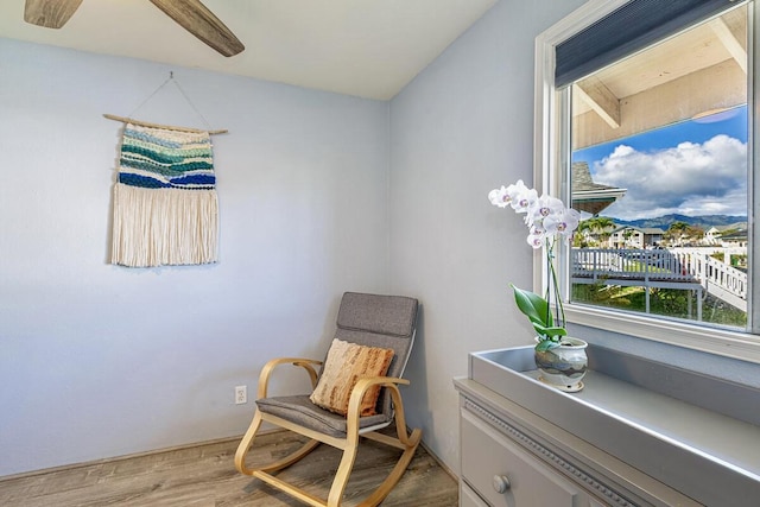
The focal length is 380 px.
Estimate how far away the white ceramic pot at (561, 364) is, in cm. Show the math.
Endpoints: (565, 336), (565, 392)
True size ~ 15.3 cm
Size in the image = 392 - 336 = 56 px
Depth = focal length * true size / size in the image = 380 * 15.3 / 56 = 103.8 cm
